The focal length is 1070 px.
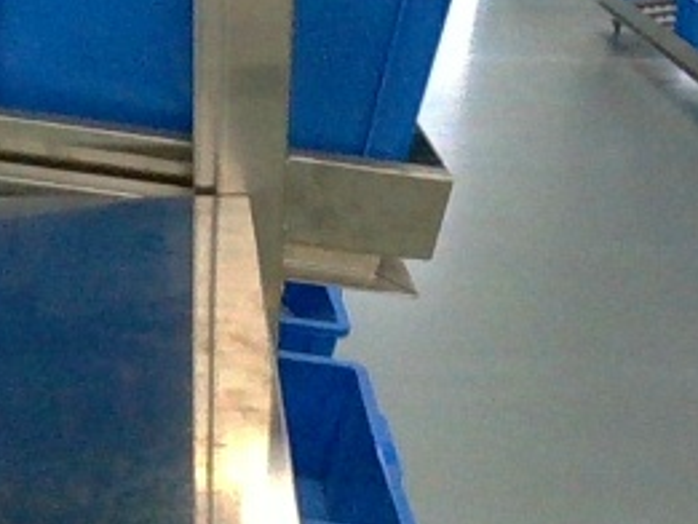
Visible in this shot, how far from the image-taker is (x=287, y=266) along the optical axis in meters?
0.869

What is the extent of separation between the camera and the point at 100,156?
78.4 cm

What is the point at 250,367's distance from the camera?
0.552 metres

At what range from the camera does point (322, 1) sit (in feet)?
2.616

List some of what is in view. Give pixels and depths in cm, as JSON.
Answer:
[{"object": "small blue bin", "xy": [340, 466], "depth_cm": 130.4}]

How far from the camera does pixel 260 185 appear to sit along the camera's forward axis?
75.9cm

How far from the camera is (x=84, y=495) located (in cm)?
43.7

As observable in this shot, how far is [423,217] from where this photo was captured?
847mm

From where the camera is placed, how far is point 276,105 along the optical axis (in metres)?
0.736

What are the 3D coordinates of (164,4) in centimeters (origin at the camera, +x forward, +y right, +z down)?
(78.4, -13.4, -18.5)

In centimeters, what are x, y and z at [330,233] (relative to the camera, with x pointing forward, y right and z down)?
(84.5, -1.6, -2.1)
